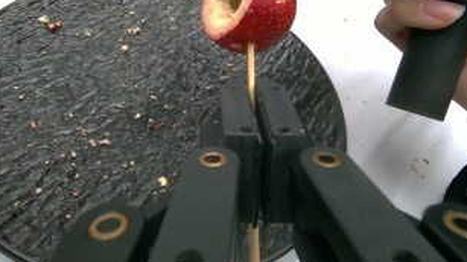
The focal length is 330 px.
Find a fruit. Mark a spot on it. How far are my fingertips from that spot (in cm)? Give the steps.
Where the fingertips would meet: at (244, 110), depth ≈ 11.4 cm
Fruit: at (248, 12), depth ≈ 8.7 cm
Ahead = object depth - fingertip depth = 8.7 - 11.4 = -2.7 cm
Right of the fingertips ≈ -0.1 cm
Down from the fingertips ≈ -2.7 cm
Total distance = sqrt(ahead^2 + right^2 + down^2) = sqrt((-2.7)^2 + (-0.1)^2 + (-2.7)^2) = 3.8 cm
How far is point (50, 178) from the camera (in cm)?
13.9
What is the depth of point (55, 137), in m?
0.155
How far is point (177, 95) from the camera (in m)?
0.194
